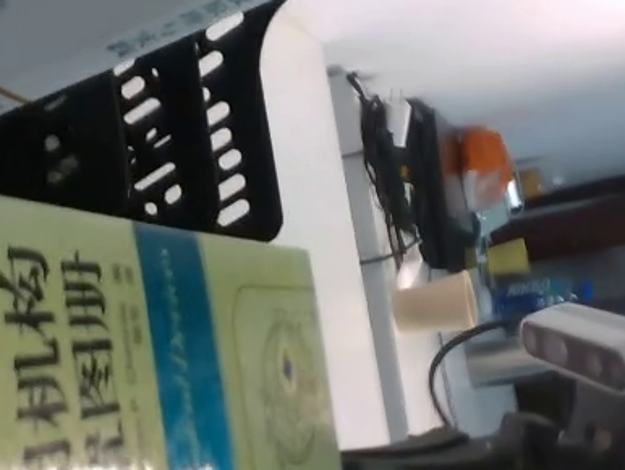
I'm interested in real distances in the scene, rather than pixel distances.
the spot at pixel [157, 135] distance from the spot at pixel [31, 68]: 21.7 cm.
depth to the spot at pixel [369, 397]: 106.6 cm.
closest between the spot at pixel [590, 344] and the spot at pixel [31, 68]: The spot at pixel [31, 68].
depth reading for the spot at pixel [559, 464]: 40.5 cm.
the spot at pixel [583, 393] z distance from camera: 42.4 cm.
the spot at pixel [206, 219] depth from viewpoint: 44.8 cm.
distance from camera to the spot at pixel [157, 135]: 46.4 cm.
